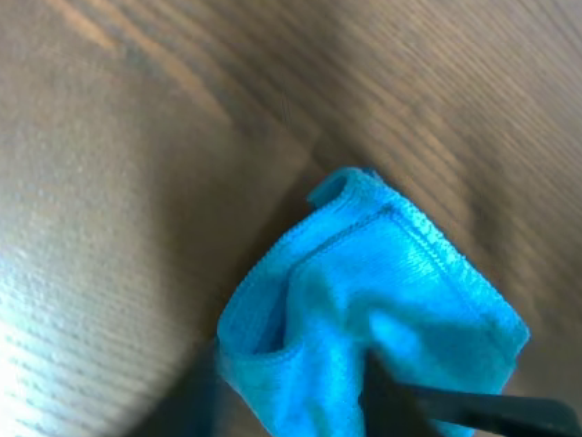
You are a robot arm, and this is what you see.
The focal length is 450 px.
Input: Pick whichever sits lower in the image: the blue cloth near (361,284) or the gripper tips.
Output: the gripper tips
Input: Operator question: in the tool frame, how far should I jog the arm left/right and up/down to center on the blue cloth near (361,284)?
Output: 1.5 inches right and 2.2 inches down
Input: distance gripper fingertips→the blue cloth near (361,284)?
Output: about 4.9 inches
